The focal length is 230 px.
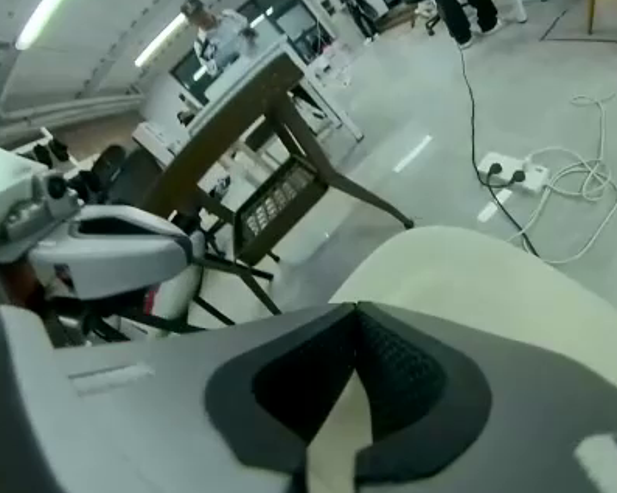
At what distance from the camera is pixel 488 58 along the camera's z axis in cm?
78.9

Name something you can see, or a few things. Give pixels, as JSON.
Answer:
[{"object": "lid", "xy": [519, 300]}]

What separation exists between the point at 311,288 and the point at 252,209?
40.0 centimetres

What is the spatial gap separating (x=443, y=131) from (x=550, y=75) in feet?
1.856

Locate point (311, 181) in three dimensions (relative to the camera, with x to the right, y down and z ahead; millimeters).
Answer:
(5, -183, 646)

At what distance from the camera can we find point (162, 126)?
4310mm

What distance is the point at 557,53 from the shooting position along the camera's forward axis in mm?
445

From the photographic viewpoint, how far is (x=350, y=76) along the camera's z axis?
8.200ft

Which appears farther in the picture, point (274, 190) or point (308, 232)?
point (308, 232)

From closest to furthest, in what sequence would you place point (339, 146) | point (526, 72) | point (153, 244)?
point (153, 244) → point (526, 72) → point (339, 146)

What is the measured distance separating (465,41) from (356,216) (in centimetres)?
153.2

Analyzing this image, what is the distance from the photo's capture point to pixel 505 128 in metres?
0.588

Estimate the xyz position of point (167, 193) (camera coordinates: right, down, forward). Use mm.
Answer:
(-282, -91, 436)

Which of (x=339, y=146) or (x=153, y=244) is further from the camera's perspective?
(x=339, y=146)

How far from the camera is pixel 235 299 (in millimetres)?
1462

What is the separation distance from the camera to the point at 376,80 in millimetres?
1775

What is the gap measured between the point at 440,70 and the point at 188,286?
177.8 centimetres

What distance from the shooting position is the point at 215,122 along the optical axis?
395 millimetres
